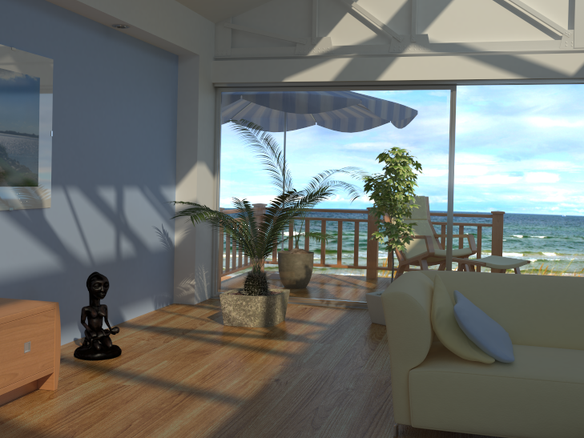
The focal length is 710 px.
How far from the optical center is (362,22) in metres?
6.21

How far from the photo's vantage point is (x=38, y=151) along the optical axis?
172 inches

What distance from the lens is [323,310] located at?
6.18 meters

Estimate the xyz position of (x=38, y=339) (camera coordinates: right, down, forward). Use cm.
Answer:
(-126, 60, 359)

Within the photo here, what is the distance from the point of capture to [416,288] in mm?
3289

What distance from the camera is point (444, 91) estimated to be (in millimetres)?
6072

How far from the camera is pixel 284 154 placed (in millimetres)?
6477

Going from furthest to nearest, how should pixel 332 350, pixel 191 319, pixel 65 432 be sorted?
pixel 191 319 → pixel 332 350 → pixel 65 432

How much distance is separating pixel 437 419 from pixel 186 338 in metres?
2.39

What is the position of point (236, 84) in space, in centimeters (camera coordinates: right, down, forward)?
(-51, -123, 648)

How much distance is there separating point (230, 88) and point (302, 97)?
2.27ft

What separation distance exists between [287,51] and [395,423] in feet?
13.2

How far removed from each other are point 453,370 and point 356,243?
131 inches

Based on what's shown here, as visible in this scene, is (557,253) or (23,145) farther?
(557,253)

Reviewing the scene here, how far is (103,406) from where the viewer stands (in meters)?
3.51

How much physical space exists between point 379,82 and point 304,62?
69cm

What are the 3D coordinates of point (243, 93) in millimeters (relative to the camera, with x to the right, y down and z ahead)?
(-453, -1167, 6558)

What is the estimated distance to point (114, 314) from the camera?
5.39 meters

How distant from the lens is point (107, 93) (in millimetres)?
5139

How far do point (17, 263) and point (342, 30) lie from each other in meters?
3.48

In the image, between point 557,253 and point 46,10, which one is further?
point 557,253

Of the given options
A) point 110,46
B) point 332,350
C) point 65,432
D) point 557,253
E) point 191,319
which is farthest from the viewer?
point 557,253

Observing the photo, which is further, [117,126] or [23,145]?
[117,126]
